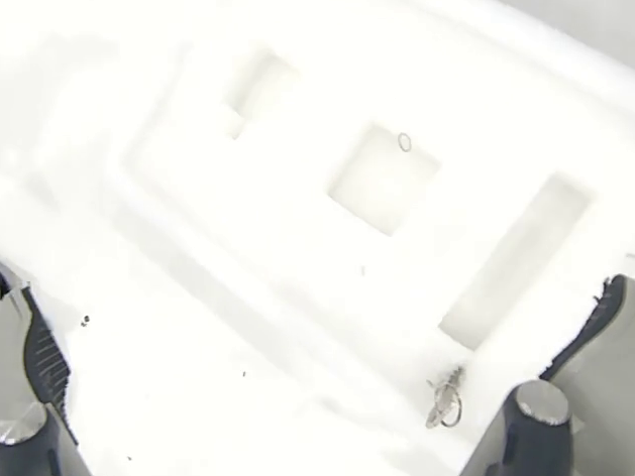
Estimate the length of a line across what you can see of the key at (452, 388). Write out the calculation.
True size ≈ 3.3 cm
Opposite edges: (441, 425), (460, 365)
Size in the image = √((460 − 441)² + (425 − 365)²) = 63 px
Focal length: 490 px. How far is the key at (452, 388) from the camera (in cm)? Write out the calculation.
Depth = focal length × true size ÷ size in the image = 490 × 3.3 ÷ 63 = 25.7 cm
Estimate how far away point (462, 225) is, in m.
0.249
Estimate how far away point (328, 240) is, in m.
0.271
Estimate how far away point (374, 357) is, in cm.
26.0
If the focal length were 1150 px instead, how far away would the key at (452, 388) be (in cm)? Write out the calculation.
Depth = focal length × true size ÷ size in the image = 1150 × 3.3 ÷ 63 = 60.2 cm
